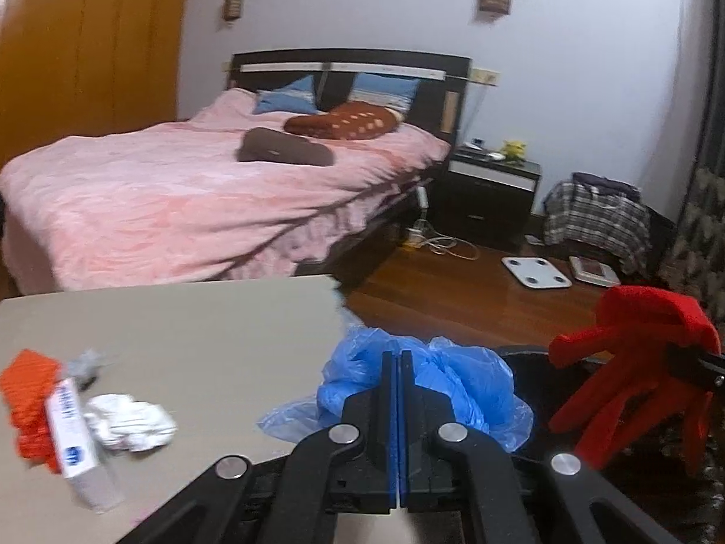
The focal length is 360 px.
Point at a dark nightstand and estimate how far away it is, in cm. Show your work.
Pixel: (481, 200)
Edge pixels: (433, 183), (530, 210)
Size in the image = sqrt((530 - 433)^2 + (210 - 183)^2) = 101 px
Actual size ≈ 53.4 cm
Depth = focal length * actual size / size in the image = 360 * 53.4 / 101 = 190.3 cm
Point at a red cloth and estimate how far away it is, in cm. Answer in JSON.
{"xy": [638, 320], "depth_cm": 15.9}
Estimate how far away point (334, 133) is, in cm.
150.4
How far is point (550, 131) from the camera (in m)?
1.880
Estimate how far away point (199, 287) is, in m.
0.444
